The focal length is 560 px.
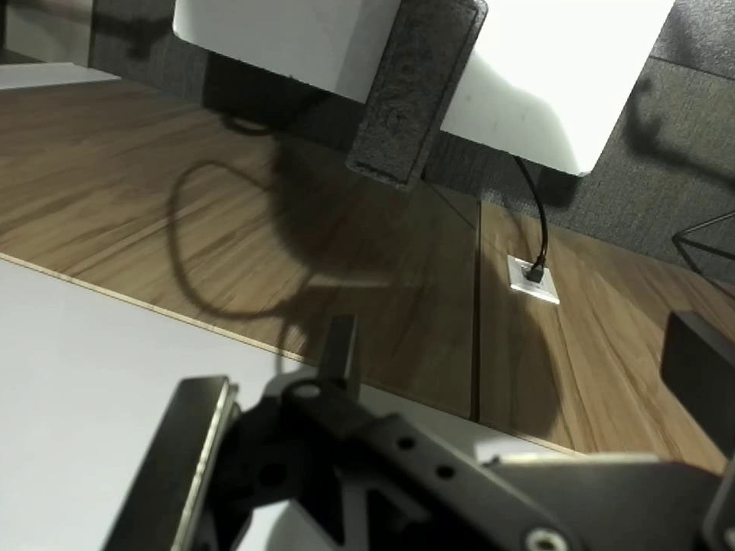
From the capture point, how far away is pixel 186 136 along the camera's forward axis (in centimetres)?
117.0

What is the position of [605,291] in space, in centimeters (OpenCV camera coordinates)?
(44.5, 3.1, 102.0)

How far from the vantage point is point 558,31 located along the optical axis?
0.336 metres

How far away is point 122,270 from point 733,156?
1.289 meters

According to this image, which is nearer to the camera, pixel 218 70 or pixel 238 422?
pixel 238 422

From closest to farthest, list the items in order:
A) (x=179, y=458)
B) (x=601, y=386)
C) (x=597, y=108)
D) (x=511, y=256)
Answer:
(x=179, y=458) → (x=597, y=108) → (x=601, y=386) → (x=511, y=256)

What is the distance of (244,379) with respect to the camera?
52.3 centimetres

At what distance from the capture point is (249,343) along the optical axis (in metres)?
0.576

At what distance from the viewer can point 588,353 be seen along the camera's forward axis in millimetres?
764

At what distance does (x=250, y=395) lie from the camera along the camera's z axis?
502mm

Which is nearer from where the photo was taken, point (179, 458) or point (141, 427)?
point (179, 458)

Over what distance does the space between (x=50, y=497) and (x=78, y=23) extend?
1.411 meters

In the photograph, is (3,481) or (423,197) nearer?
(3,481)

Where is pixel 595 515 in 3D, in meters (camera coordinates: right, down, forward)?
(0.034, 0.036, 0.082)

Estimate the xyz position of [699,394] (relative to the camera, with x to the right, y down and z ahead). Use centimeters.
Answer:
(8.4, 3.0, 13.5)

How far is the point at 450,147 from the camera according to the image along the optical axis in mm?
1363

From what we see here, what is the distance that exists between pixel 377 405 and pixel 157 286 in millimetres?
277

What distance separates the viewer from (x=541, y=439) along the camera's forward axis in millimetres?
555

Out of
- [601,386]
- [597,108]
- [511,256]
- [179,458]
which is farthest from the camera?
[511,256]

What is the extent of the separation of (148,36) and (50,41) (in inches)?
9.89

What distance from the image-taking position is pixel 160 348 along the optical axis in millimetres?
533

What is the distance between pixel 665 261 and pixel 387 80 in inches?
48.85

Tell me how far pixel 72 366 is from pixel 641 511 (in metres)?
0.493
